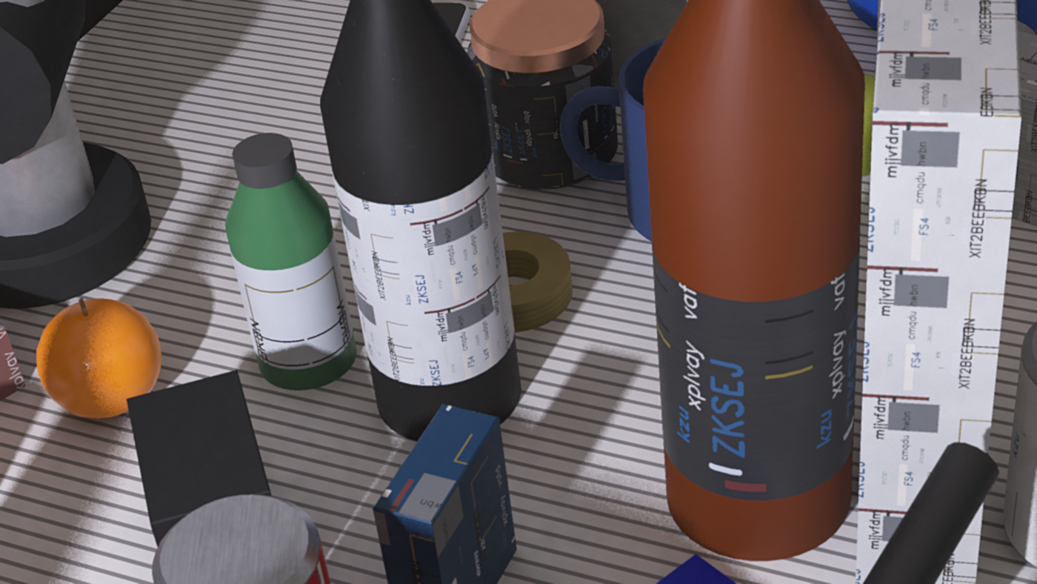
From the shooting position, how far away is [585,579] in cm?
83.1

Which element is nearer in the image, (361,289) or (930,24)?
(930,24)

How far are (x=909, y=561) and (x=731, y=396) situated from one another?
14.4cm

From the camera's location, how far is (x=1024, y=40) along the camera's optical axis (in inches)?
39.55

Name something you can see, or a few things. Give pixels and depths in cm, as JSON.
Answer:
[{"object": "bottle", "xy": [287, 268], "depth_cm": 90.2}, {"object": "box", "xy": [449, 505], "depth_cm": 76.2}]

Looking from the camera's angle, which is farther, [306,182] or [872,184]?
[306,182]

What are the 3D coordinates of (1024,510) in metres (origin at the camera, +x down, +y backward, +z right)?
(0.096, -0.795, 0.224)

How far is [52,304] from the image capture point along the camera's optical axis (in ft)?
3.383

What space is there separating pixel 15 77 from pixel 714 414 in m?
0.419

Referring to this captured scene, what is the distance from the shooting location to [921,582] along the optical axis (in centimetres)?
64.2

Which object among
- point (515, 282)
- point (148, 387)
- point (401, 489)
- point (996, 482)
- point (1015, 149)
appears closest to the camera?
point (1015, 149)

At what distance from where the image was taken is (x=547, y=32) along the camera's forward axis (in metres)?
1.028

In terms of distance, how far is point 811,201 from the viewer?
0.707 meters

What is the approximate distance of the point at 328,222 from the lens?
0.912 meters

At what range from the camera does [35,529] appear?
2.920ft

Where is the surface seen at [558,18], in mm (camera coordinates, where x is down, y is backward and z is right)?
(-158, -1039, 23)

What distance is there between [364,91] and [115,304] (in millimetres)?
223

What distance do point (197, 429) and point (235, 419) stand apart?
0.018 m
